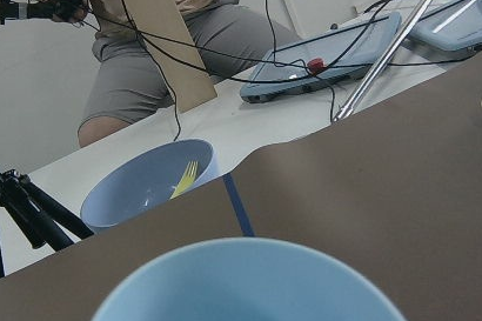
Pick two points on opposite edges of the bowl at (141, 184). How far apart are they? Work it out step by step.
True size ≈ 19.5 cm
Opposite edges: (80, 213), (212, 149)
Apparent size = √((212 - 80)² + (213 - 149)²) = 147 px
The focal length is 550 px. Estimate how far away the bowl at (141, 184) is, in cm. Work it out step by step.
Distance = focal length × true size / apparent size = 550 × 19.5 / 147 = 73.0 cm
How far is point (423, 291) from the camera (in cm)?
35.7
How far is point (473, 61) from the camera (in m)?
0.59
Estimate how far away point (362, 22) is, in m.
1.09
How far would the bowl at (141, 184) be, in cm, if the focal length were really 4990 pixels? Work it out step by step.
Distance = focal length × true size / apparent size = 4990 × 19.5 / 147 = 661.9 cm
